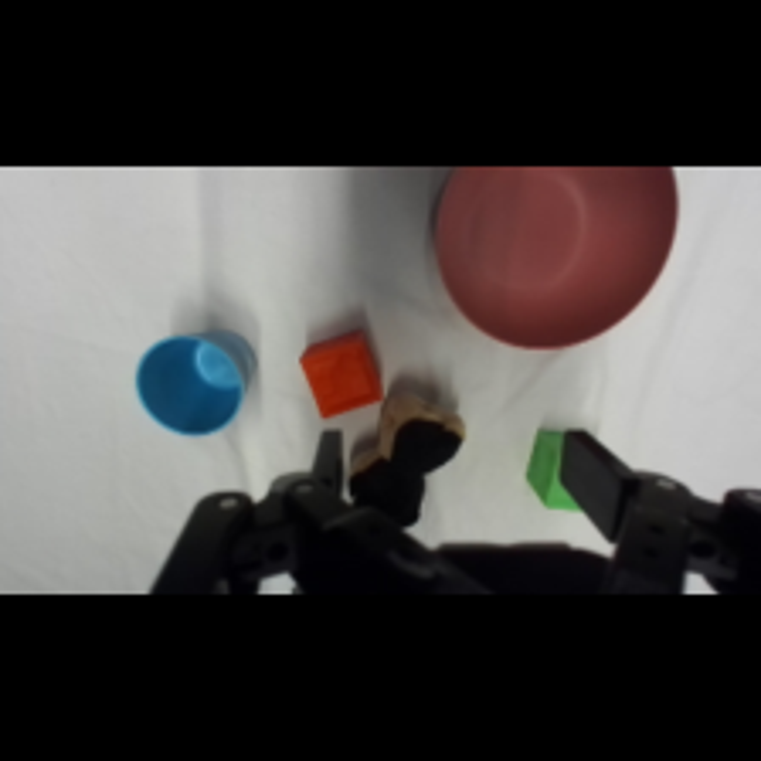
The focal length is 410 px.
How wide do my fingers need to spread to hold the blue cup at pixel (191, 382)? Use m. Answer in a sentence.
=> The blue cup at pixel (191, 382) measures 0.093 m across.
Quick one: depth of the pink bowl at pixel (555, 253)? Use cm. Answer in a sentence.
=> The estimated depth of the pink bowl at pixel (555, 253) from the camera is 36.0 cm.
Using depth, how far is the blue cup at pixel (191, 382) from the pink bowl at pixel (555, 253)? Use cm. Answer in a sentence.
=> The direct distance between the blue cup at pixel (191, 382) and the pink bowl at pixel (555, 253) works out to 34.3 cm.
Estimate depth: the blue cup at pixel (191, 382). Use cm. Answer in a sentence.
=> From where the picture was taken, the blue cup at pixel (191, 382) is about 37.0 cm away.
